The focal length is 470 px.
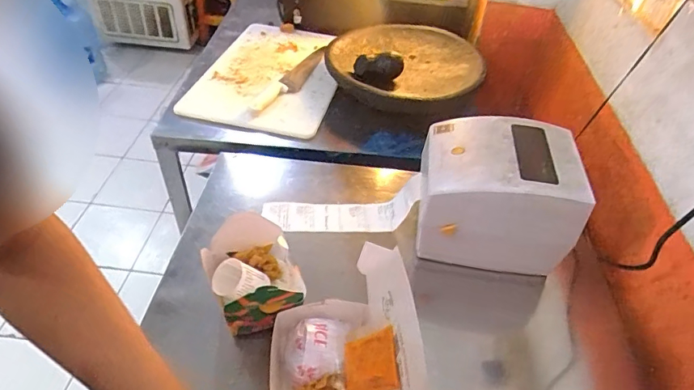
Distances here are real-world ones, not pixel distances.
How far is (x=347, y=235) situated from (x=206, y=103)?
44.6 centimetres

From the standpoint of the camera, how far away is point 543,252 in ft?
2.18

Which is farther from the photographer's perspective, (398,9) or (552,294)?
(398,9)

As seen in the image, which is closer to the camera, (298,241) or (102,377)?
(102,377)

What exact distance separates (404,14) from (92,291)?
1096 millimetres

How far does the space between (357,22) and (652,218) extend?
3.258 feet

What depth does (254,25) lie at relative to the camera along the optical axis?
1.23m

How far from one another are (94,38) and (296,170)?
2.15 metres

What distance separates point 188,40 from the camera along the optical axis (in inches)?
102.12

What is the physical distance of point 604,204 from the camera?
73.8cm

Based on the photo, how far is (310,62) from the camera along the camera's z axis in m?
1.09

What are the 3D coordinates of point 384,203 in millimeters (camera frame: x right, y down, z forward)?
(64, 14, 792)

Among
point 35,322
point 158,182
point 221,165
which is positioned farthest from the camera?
point 158,182

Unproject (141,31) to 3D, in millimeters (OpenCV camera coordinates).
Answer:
(-1138, -906, 2577)

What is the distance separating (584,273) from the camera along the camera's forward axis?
735 millimetres

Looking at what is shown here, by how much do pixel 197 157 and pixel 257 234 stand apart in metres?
0.70

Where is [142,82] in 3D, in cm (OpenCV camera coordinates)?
(-108.1, -59.7, 246.8)

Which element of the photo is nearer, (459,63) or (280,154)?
(280,154)

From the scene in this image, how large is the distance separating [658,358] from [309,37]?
98.5cm

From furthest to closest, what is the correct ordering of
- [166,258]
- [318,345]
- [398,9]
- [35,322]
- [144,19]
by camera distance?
[144,19]
[166,258]
[398,9]
[318,345]
[35,322]

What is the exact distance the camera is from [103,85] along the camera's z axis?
244.4 cm

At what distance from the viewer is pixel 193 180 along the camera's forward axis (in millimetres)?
1285

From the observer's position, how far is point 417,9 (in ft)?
3.99
